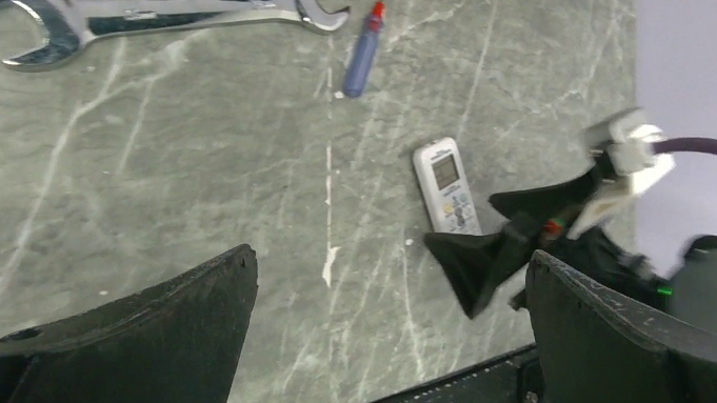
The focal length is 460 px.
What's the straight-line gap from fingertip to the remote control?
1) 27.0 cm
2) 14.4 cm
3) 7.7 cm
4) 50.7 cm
1)
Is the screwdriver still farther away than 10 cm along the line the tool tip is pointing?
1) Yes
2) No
1)
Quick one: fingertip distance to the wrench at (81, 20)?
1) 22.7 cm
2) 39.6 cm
1)
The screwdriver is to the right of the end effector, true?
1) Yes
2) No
2)
